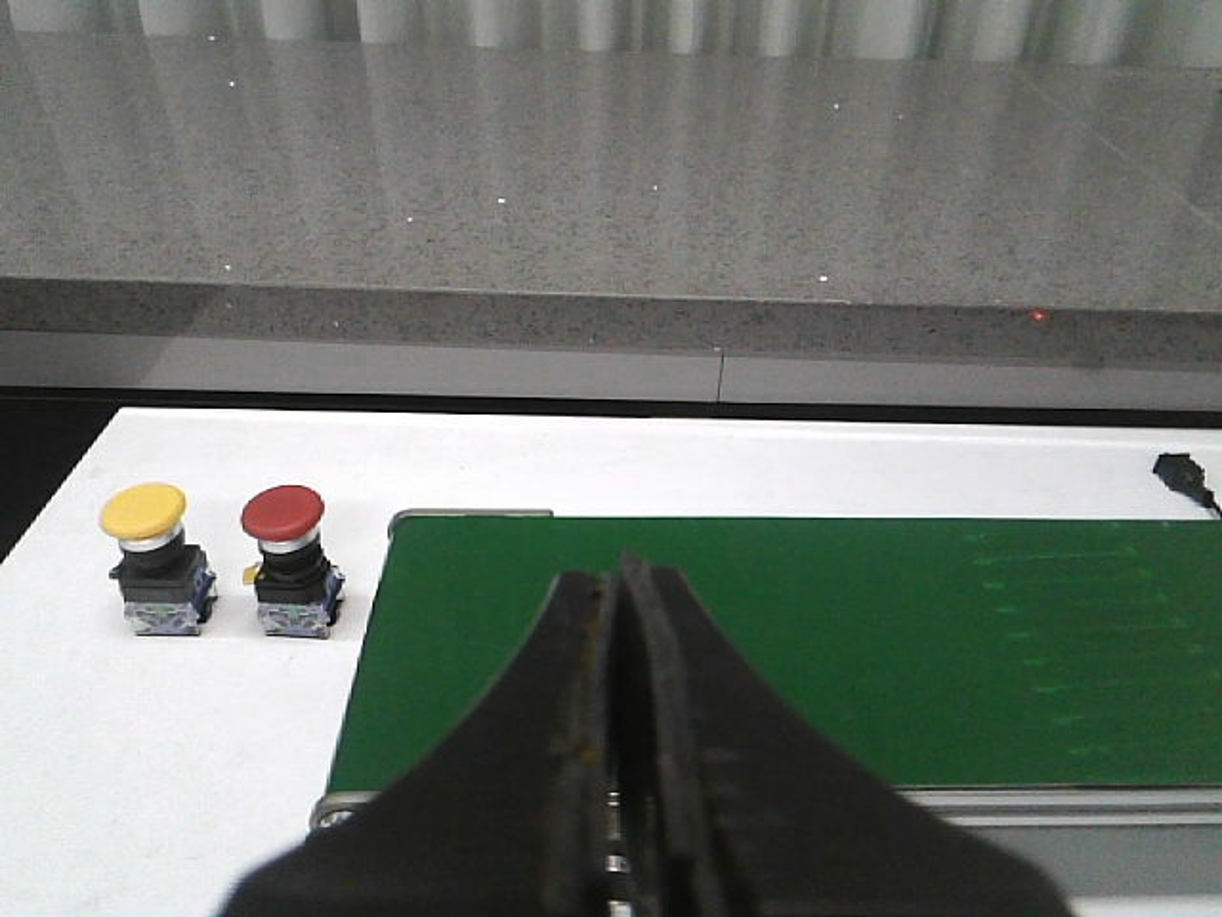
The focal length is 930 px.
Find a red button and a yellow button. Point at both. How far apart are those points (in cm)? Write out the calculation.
Red button: pixel (281, 514), depth: about 45.2 cm
Yellow button: pixel (142, 511), depth: about 45.2 cm
Gap across the image: about 6.6 cm
Depth gap = 45.2 - 45.2 = 0.0 cm
Distance = sqrt(gap across the image^2 + depth gap^2) = sqrt(6.6^2 + 0.0^2) = 6.6 cm
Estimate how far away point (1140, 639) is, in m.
0.407
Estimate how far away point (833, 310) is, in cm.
60.3
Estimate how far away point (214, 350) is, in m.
0.637
